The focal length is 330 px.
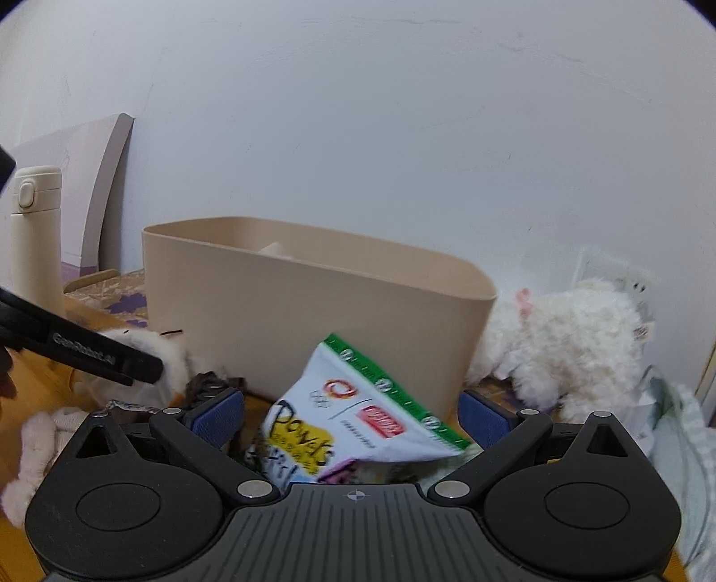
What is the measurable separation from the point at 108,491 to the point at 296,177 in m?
0.44

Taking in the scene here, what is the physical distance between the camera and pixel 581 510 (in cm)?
4.2

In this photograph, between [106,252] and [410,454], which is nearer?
[410,454]

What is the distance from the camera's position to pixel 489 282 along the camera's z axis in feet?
0.84

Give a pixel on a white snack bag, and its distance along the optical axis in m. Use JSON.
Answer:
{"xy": [354, 421], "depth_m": 0.140}

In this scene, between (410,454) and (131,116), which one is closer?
(410,454)

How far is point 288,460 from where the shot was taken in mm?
134

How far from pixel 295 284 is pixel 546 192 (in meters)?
0.36

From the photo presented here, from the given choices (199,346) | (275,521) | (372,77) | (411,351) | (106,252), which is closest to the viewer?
(275,521)

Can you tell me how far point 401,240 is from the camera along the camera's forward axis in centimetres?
42.4

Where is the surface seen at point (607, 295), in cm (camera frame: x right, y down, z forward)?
(25.6, -1.8, 26.0)

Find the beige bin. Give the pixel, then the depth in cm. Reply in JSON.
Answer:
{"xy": [313, 309], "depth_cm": 19.7}

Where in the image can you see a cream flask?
[36,233]

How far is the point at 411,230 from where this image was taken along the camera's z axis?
1.371ft

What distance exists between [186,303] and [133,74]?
589mm

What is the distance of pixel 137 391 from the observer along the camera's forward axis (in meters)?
0.18

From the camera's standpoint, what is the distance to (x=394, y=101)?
0.37 meters

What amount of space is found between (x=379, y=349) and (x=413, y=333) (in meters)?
0.02

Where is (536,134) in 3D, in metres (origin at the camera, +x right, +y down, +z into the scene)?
(0.243, -0.235, 0.341)

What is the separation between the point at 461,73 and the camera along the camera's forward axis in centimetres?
33.8
